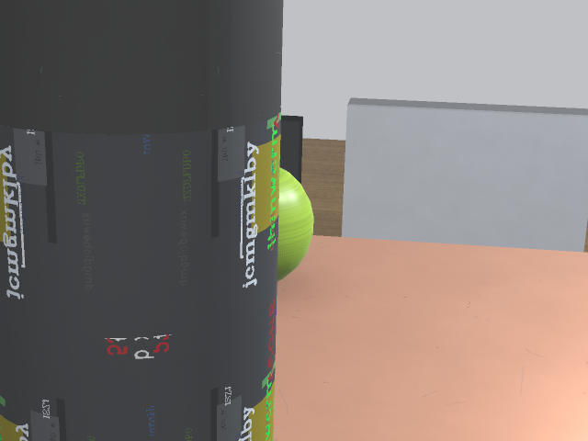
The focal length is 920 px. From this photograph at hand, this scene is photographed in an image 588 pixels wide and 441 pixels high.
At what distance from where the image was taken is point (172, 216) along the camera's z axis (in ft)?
0.76

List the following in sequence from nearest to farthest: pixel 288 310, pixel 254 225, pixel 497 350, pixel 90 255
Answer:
1. pixel 90 255
2. pixel 254 225
3. pixel 497 350
4. pixel 288 310

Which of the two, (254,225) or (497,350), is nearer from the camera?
(254,225)

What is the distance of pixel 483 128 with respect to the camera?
2411mm

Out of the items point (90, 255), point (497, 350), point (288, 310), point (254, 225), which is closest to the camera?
point (90, 255)

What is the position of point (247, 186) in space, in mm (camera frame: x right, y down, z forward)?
(-12, -9, 244)

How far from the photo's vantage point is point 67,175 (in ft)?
0.74

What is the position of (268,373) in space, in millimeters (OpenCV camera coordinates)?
(-8, 46, 275)

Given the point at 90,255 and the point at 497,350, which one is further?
the point at 497,350

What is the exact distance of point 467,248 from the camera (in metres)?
0.65

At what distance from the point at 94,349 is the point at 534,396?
10.25 inches

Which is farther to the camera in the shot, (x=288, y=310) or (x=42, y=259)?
(x=288, y=310)

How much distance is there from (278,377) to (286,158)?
3280 millimetres

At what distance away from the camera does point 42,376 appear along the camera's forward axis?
24.3 centimetres

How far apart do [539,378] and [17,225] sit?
0.30m

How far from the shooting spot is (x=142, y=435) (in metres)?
0.25

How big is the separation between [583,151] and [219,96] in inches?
90.74

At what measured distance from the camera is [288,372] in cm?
45.1

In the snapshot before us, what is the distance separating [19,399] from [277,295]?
1.006 feet

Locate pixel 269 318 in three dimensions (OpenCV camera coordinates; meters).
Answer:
(-0.007, 0.029, 0.269)

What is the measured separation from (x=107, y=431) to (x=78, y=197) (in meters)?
0.06

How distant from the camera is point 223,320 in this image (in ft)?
0.81

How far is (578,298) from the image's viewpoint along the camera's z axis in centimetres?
55.9
